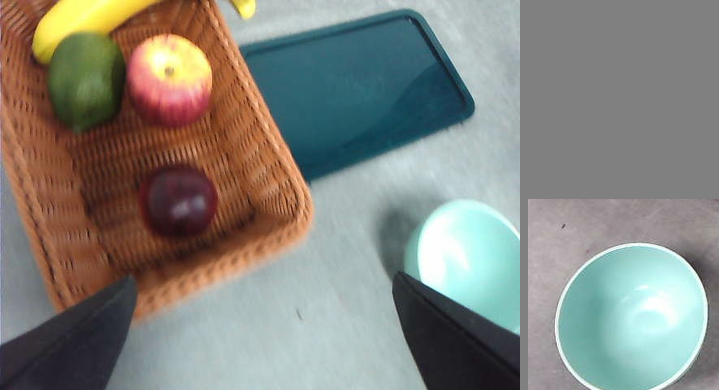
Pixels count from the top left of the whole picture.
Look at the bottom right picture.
Going straight from the teal bowl at column 631, row 319 to the surface at column 718, row 308 covers seven centimetres.
The 3D distance between the surface at column 667, row 318 and the surface at column 559, row 272 comes to twelve centimetres.
The surface at column 598, row 247 and the surface at column 714, row 247 are eleven centimetres apart.
Measured from the camera, the teal bowl at column 631, row 319 is thirty-eight centimetres away.
Relative to the camera, the surface at column 667, row 318 sits at a depth of thirty-seven centimetres.
The z-distance from the camera to the surface at column 600, row 295 is thirty-six centimetres.
Seen from the camera, the surface at column 559, row 272 lies further off than the surface at column 713, row 292 by about six centimetres.
